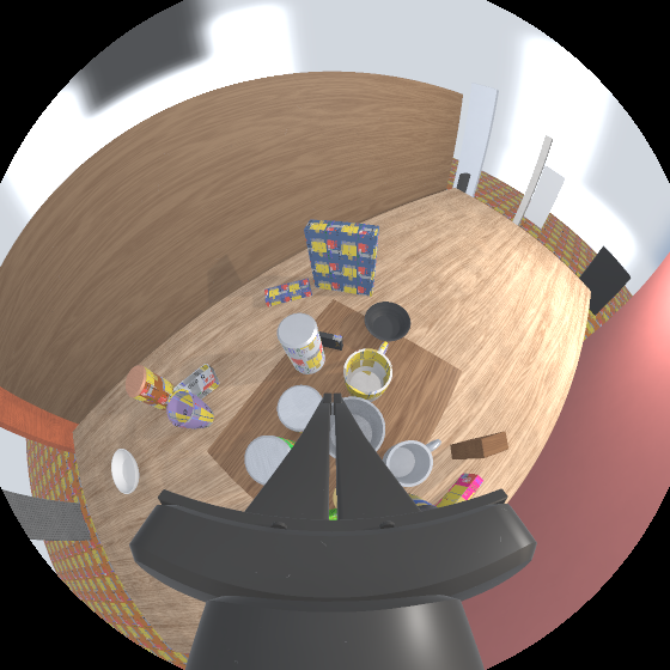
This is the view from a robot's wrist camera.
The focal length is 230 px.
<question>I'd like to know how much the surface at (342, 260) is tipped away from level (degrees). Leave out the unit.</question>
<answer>90</answer>
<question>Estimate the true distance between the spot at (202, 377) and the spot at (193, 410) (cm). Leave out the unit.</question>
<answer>13.7</answer>
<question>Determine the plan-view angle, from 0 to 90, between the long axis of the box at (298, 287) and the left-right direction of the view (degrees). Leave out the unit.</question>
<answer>14</answer>
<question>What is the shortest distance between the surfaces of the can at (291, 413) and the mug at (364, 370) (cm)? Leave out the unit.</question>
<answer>4.6</answer>
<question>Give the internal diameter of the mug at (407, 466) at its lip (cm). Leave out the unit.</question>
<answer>6.2</answer>
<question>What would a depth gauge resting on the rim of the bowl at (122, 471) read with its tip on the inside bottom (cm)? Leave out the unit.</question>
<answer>2.5</answer>
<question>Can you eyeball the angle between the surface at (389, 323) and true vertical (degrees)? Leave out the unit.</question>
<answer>89</answer>
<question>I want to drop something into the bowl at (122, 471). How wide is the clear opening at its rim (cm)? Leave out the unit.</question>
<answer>11.0</answer>
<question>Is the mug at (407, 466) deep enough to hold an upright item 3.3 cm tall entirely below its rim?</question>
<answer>yes</answer>
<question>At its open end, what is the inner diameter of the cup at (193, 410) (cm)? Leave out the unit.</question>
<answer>6.4</answer>
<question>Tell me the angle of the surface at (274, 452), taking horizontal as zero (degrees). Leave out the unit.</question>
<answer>0</answer>
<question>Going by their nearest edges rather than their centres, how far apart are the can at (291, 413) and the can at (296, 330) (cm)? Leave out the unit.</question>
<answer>3.0</answer>
